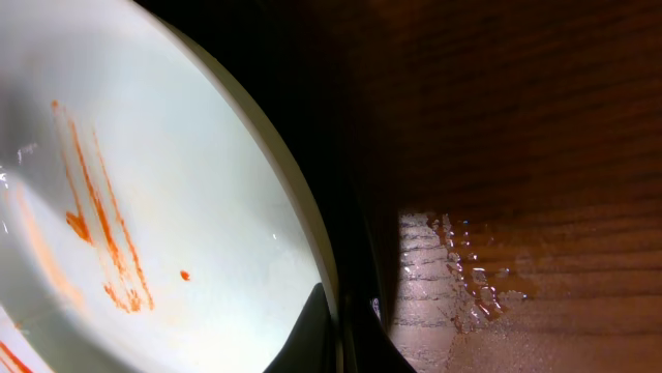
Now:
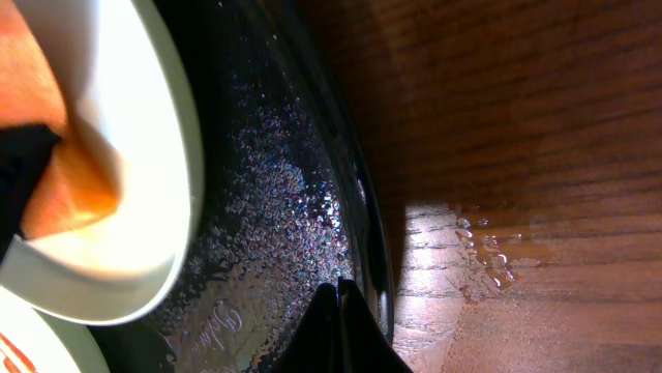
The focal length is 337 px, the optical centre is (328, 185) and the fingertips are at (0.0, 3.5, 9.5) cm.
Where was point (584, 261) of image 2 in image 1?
[567, 295]
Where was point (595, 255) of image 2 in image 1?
[578, 290]
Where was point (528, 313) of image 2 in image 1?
[516, 344]
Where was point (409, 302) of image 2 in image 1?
[403, 330]
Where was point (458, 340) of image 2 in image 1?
[450, 368]
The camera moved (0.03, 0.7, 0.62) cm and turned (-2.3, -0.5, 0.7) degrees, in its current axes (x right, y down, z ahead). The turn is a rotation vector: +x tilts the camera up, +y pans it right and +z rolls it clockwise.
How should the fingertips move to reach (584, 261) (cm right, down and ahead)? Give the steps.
Match in image 1: (567, 295)
Lens distortion: small
Corrected for the turn = (567, 295) rotated by (2.3, 0.5, -0.7) degrees = (570, 278)
Shift in y = 278 - 261 = 17 px
Pixels from centre = 278 - 185 = 93 px
Depth = (focal length * move down - pixels from centre * move ahead) / shift = (337 * 0.7 - 93 * 0.62) / 17 = (235.9 - 57.66) / 17 = 178.24 / 17 = 10.5 cm
Right of the camera = (x - centre x) * depth / focal length = (584 - 328) * 10.5 / 337 = 8.0 cm
Down from the camera = (y - centre y) * depth / focal length = (261 - 185) * 10.5 / 337 = 2.4 cm
From the fingertips = (right, down, depth) - fingertips = (8.0, 2.4, 10.5) - (0.0, 3.5, 9.5) = (8.0, -1.1, 1.0) cm
If I closed now, would that point be between the fingertips? no
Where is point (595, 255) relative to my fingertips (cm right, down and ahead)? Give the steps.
Match in image 1: (578, 290)
Lens distortion: small
Corrected for the turn = (578, 290) rotated by (2.3, 0.5, -0.7) degrees = (581, 273)
Shift in y = 273 - 255 = 18 px
Pixels from centre = 273 - 185 = 88 px
Depth = (focal length * move down - pixels from centre * move ahead) / shift = (337 * 0.7 - 88 * 0.62) / 18 = (235.9 - 54.56) / 18 = 181.34 / 18 = 10.1 cm
Right of the camera = (x - centre x) * depth / focal length = (595 - 328) * 10.1 / 337 = 8.0 cm
Down from the camera = (y - centre y) * depth / focal length = (255 - 185) * 10.1 / 337 = 2.1 cm
From the fingertips = (right, down, depth) - fingertips = (8.0, 2.1, 10.1) - (0.0, 3.5, 9.5) = (8.0, -1.4, 0.6) cm
If I closed now, would that point be between the fingertips? no
